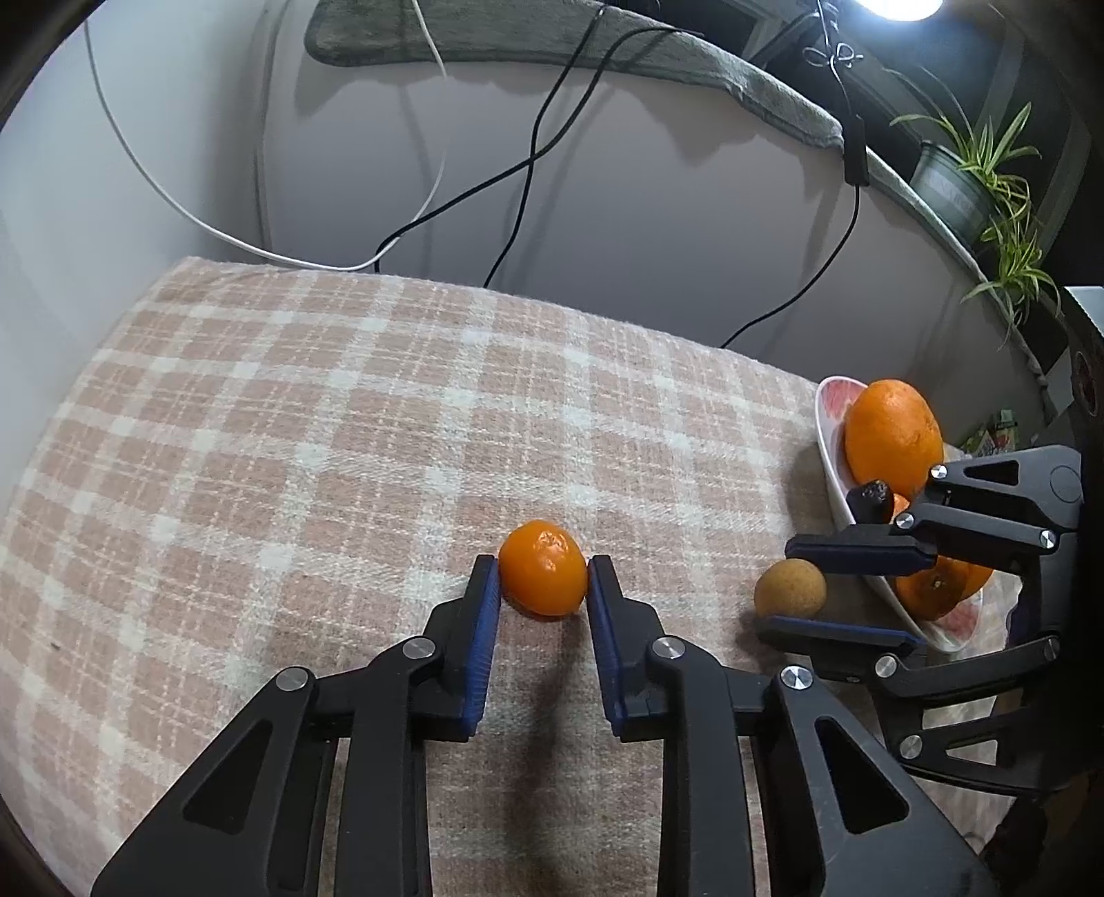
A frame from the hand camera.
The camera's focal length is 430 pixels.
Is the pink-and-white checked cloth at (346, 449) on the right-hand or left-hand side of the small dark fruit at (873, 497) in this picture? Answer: Left.
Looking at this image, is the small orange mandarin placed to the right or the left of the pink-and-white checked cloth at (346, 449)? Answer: Right.
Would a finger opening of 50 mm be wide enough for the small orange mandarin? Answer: Yes.
